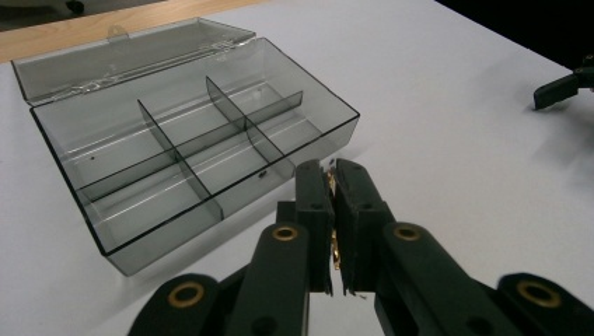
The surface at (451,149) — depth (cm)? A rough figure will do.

28

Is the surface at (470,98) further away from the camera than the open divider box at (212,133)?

yes

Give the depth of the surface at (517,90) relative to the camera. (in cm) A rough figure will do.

36

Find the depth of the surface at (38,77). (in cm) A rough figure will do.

23

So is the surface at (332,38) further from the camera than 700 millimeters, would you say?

no

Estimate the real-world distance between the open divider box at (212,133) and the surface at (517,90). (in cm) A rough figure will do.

36

